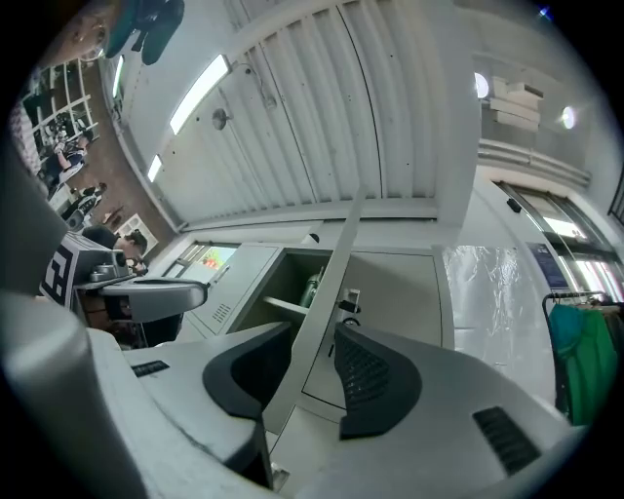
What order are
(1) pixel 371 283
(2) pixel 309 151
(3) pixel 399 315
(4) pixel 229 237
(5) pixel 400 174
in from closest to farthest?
(3) pixel 399 315
(1) pixel 371 283
(5) pixel 400 174
(2) pixel 309 151
(4) pixel 229 237

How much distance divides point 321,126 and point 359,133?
13.15 inches

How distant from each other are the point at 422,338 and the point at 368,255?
0.904 ft

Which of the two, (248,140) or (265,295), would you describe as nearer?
(265,295)

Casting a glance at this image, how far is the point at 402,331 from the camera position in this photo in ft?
0.86

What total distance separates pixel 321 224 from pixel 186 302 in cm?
144.1

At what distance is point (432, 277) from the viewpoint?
322 millimetres

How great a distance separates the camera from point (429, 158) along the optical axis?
35.28 inches

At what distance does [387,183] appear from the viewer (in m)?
1.21

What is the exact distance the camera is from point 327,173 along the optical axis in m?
1.36

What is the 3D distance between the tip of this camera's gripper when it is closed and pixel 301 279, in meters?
0.58

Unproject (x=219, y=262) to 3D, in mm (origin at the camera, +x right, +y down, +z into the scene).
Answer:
(-1569, 226, 2251)

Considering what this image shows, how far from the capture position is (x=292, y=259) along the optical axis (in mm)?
630

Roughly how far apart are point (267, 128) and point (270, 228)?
1.13m

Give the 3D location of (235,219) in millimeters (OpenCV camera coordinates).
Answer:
(-1232, -475, 2174)

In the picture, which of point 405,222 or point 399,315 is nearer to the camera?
point 399,315

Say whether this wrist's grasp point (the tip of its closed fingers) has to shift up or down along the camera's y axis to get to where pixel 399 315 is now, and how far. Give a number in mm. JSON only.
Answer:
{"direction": "down", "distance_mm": 97}

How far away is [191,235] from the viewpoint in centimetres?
316.9

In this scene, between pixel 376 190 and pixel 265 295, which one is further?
pixel 376 190

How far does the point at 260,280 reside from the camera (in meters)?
0.52

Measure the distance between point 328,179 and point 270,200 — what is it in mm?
858

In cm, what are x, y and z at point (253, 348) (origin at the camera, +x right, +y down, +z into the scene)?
(-2.9, 4.9, 6.1)

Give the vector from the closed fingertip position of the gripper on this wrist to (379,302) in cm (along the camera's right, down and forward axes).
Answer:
(17.1, 7.7, 22.2)

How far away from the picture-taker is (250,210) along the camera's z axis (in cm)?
215.2

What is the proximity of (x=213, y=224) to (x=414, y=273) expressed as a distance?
10.419 feet

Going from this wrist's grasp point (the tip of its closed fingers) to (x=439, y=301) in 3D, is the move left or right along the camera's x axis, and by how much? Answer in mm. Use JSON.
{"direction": "right", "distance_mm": 306}

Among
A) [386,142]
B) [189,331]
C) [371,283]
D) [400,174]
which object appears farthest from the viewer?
[400,174]
